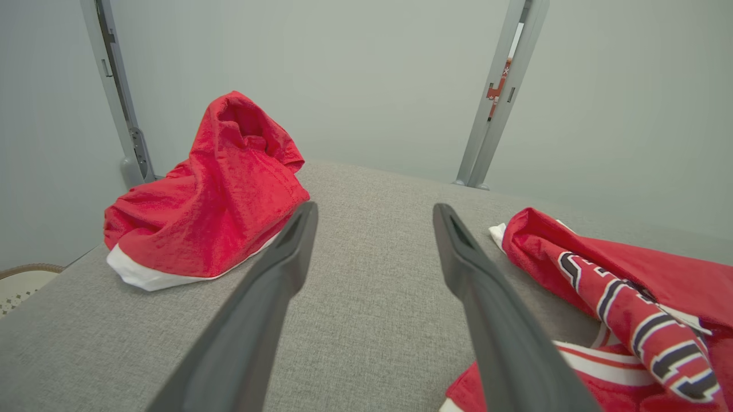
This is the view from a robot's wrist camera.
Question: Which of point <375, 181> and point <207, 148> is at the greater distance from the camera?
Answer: point <375, 181>

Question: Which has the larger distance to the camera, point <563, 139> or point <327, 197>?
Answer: point <563, 139>

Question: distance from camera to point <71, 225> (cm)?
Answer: 54.0

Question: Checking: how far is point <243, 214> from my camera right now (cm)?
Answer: 24.7

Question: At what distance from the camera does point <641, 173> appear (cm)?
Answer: 68.1

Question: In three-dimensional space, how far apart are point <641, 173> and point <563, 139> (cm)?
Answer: 22.8

